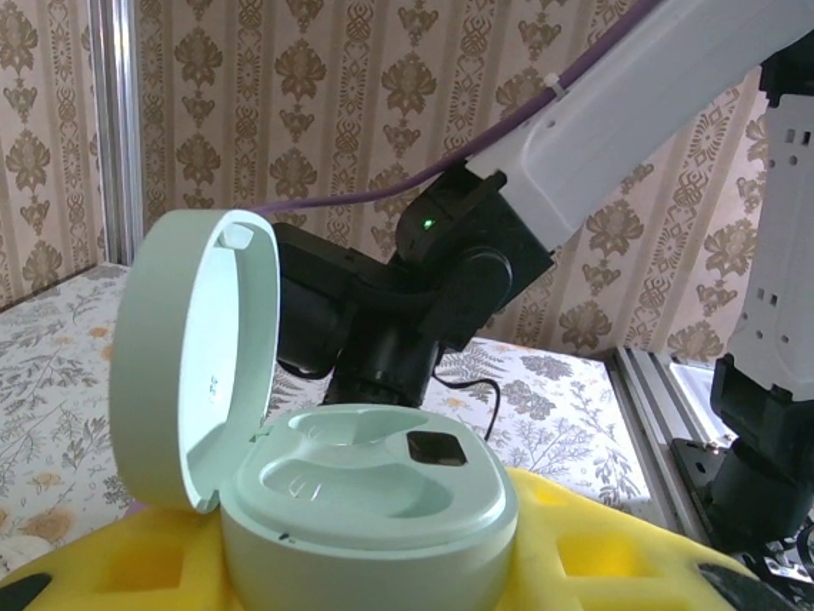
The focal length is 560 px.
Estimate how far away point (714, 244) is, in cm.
67.1
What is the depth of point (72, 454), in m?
0.444
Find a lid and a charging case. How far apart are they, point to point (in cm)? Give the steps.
Lid: pixel (183, 303), depth ≈ 7.2 cm
Charging case: pixel (377, 523), depth ≈ 6.7 cm
Gap across the image ≈ 3.7 cm
Depth gap = 7.2 - 6.7 = 0.5 cm
Total distance = √(gap across the image² + depth gap²) = √(3.7² + 0.5²) = 3.7 cm
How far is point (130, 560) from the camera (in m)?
0.071
